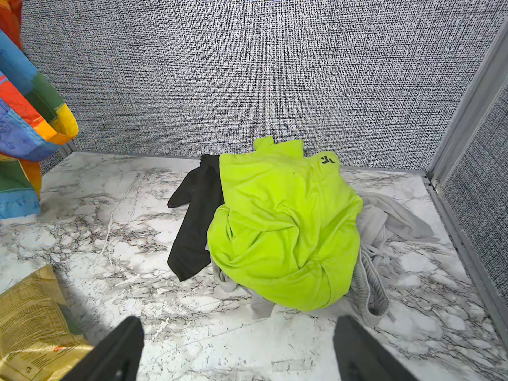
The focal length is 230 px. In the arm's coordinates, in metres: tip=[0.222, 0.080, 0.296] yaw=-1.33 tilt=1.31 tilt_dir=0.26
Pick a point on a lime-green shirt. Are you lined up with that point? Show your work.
Lime-green shirt: pixel (284, 229)
Spot straight below the gripper: below the image
Offset right in the image ≈ 0.059 m
Offset up in the image ≈ 0.209 m
Image right, in the arm's axes = (cos(yaw), sin(yaw)) = (cos(-1.33), sin(-1.33)) = (0.238, -0.971)
Image up, in the arm's axes = (-sin(yaw), cos(yaw)) = (0.971, 0.238)
Move = offset right × image right + offset up × image up = 0.059 × (0.238, -0.971) + 0.209 × (0.971, 0.238) = (0.217, -0.008) m
Goal = tip + move = (0.222, 0.080) + (0.217, -0.008) = (0.439, 0.072) m
Length of the move = √(0.217² + (-0.008)²) = 0.217 m
Lined up (within 0.02 m)? 0.217 ≥ 0.02, so no
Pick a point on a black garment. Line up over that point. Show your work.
Black garment: pixel (198, 221)
Spot straight below the gripper: below the image
Offset right in the image ≈ -0.107 m
Offset up in the image ≈ 0.303 m
Image right, in the arm's axes = (cos(yaw), sin(yaw)) = (cos(-1.33), sin(-1.33)) = (0.238, -0.971)
Image up, in the arm's axes = (-sin(yaw), cos(yaw)) = (0.971, 0.238)
Move = offset right × image right + offset up × image up = -0.107 × (0.238, -0.971) + 0.303 × (0.971, 0.238) = (0.269, 0.176) m
Goal = tip + move = (0.222, 0.080) + (0.269, 0.176) = (0.491, 0.256) m
Length of the move = √(0.269² + 0.176²) = 0.321 m
Lined up before the move (within 0.02 m)? 0.321 ≥ 0.02, so no
